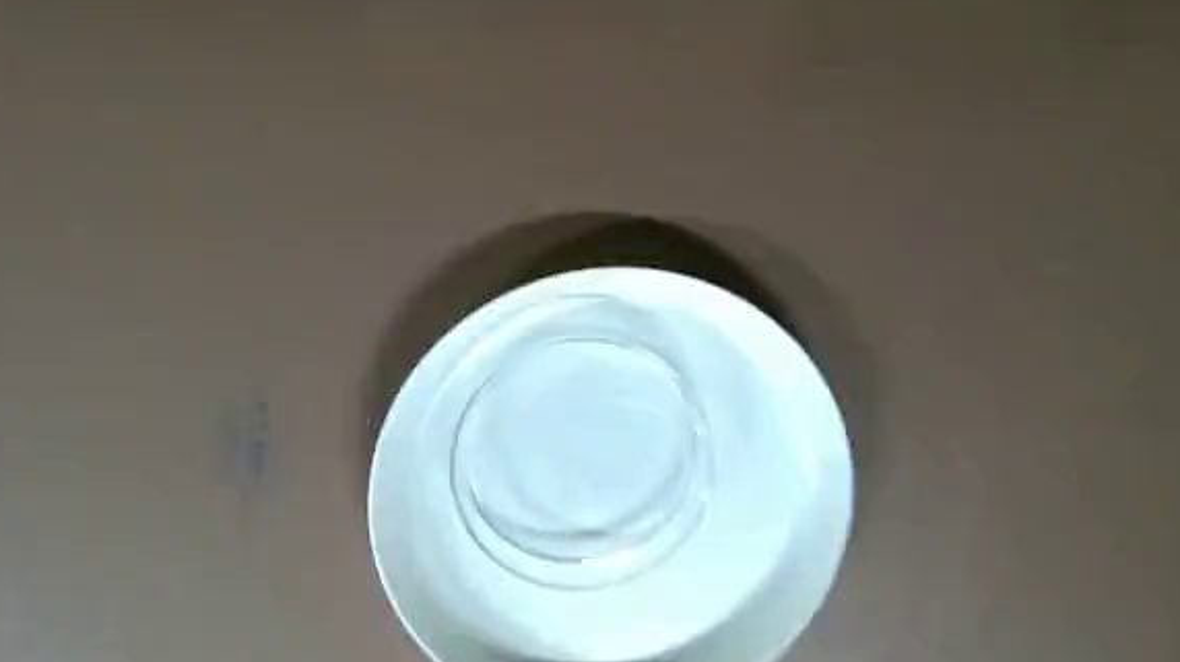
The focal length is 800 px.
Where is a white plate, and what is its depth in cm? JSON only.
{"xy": [611, 475], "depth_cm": 31.7}
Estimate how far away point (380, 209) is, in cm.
28.5
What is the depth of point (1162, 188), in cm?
31.9
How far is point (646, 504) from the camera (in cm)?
32.2
